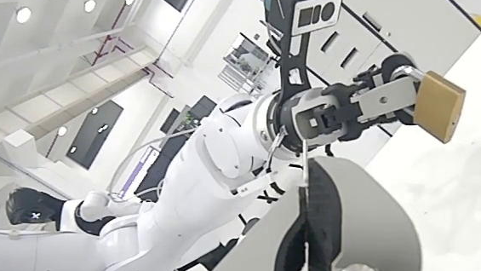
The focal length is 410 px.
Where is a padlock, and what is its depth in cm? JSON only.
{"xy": [440, 106], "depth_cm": 29.2}
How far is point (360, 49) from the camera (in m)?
2.24
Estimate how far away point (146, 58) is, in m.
6.14
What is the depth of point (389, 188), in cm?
58.5
